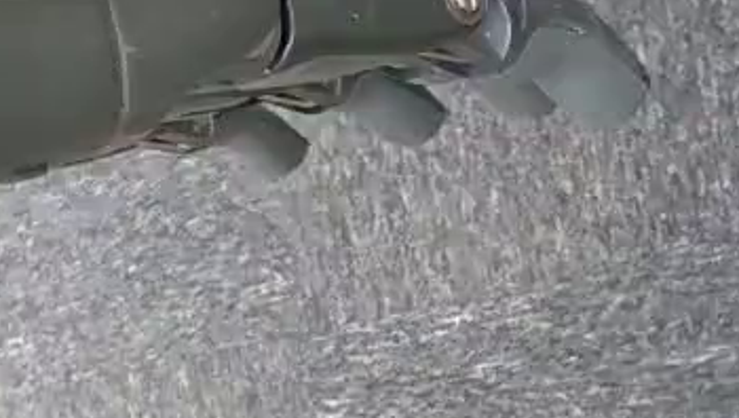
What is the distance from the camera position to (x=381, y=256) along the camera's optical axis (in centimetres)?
73.6

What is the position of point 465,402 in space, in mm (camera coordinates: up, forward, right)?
(-149, 681, 74)

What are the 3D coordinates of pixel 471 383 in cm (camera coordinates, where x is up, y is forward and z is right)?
(-13.3, 67.9, 7.9)

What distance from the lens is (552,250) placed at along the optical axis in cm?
64.7

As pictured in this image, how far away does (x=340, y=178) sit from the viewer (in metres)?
0.763

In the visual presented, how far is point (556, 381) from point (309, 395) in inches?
9.16

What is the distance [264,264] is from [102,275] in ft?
0.746

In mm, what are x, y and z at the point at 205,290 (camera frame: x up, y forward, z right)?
(-78, 854, -152)

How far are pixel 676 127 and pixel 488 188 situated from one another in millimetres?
145

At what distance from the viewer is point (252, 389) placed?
0.812 metres

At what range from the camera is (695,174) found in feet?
1.939

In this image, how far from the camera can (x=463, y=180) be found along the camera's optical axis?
694 mm

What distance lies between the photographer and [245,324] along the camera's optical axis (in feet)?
2.696

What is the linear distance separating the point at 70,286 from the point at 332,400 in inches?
14.47

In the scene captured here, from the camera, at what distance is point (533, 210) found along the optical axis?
65.8cm

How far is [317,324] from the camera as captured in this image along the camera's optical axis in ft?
2.530
